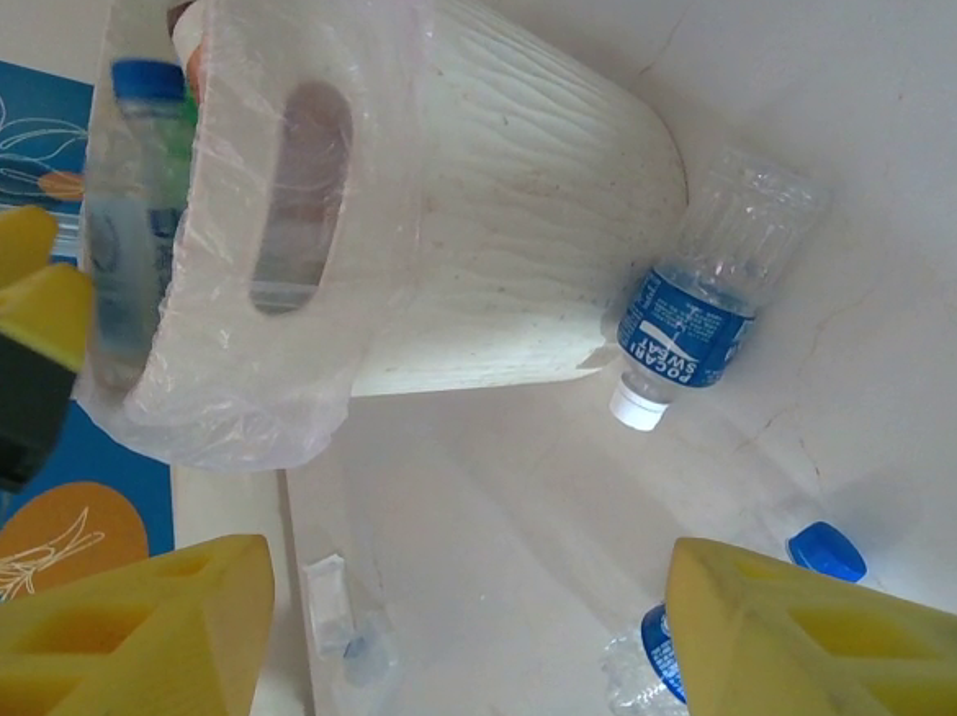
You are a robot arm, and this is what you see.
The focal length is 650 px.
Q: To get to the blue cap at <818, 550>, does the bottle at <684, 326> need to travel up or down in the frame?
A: down
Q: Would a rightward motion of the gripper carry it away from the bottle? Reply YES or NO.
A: NO
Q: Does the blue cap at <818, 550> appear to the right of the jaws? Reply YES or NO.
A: YES
